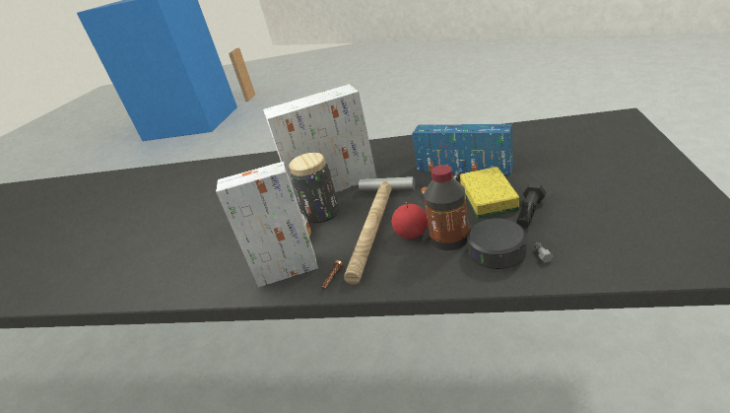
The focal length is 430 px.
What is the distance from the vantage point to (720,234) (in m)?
0.59

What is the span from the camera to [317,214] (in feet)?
2.63

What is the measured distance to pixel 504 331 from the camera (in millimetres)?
1288

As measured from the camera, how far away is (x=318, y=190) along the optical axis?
778 mm

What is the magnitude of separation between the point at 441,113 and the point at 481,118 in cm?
28.2

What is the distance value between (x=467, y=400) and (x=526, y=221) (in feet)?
2.21

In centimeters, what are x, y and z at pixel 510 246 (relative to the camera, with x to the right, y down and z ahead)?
(20.6, 5.6, 60.8)

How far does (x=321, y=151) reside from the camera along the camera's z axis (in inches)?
33.44

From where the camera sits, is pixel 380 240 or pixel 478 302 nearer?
pixel 478 302

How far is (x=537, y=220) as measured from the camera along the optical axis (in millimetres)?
699

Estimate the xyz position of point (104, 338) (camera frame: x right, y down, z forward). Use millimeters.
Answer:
(-957, 484, 1618)

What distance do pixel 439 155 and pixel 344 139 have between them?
0.20m

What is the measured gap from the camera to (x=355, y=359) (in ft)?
4.32

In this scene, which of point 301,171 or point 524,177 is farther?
point 524,177

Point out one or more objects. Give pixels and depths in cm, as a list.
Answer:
- can (497,243): 61.8 cm
- bottle (446,210): 63.9 cm
- jar (314,187): 77.3 cm
- box (267,223): 64.4 cm

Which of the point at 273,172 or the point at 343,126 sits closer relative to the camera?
the point at 273,172

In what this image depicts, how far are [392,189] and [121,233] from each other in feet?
1.94

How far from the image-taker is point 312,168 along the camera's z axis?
0.76 meters
